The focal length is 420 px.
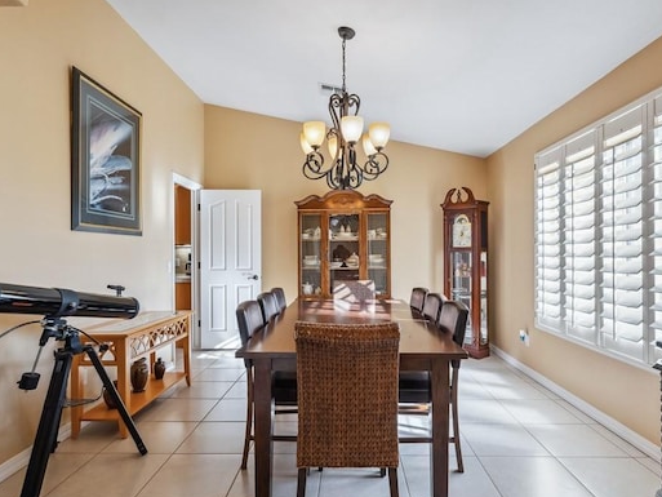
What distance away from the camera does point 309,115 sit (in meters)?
4.92

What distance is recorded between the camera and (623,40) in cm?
238

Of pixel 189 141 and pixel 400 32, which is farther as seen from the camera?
pixel 189 141

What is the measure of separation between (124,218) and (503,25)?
2989 mm

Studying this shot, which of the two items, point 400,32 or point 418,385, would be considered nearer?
point 418,385

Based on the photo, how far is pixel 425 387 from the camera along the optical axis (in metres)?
2.15

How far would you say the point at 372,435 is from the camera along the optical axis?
67.2 inches

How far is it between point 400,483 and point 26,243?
2.40 m

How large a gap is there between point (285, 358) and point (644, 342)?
81.5 inches

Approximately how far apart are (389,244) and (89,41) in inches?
132

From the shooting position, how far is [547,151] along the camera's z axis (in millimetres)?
3507

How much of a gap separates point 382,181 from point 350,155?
2.26m

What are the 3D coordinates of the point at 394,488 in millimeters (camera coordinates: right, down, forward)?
(262, 996, 1716)

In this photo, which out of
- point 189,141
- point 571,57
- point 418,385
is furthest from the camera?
point 189,141

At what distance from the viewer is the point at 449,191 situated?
4885 mm

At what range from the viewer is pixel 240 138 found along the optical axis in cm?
518

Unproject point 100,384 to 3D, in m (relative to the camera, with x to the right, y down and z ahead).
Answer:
(-1.68, 0.98, 3.05)

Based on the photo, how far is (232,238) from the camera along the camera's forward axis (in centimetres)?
493

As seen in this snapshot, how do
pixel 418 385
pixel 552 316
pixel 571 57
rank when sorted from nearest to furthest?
pixel 418 385, pixel 571 57, pixel 552 316

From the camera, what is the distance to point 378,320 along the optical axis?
2.52 metres

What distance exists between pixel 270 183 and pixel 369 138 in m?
2.51

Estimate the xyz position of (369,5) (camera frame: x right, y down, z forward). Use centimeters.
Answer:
(23, -146, 252)
